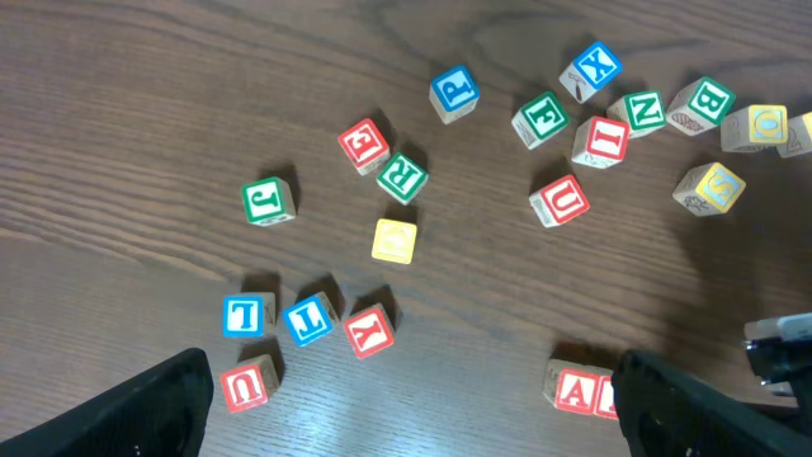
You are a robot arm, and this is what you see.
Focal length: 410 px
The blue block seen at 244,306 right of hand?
nope
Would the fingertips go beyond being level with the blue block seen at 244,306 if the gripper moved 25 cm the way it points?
yep
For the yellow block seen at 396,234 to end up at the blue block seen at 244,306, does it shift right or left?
left
